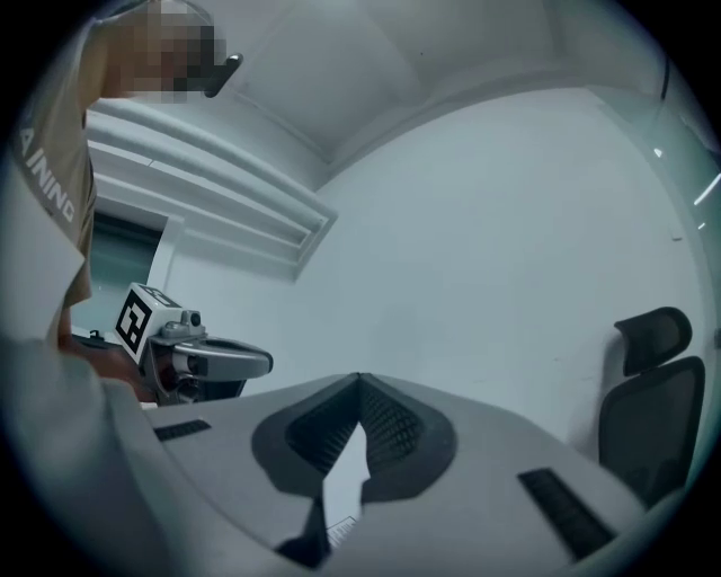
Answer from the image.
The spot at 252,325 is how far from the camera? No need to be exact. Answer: roughly 1.10 m
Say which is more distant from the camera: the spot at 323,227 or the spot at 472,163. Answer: the spot at 323,227
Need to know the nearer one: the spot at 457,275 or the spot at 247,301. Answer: the spot at 457,275
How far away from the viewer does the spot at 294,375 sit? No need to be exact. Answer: roughly 1.13 m
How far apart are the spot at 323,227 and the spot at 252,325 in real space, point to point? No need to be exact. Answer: roughly 0.91 m
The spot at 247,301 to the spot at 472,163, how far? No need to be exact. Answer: roughly 1.60 m
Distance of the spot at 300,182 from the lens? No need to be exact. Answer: roughly 1.45 m
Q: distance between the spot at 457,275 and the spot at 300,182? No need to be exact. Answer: roughly 1.62 m
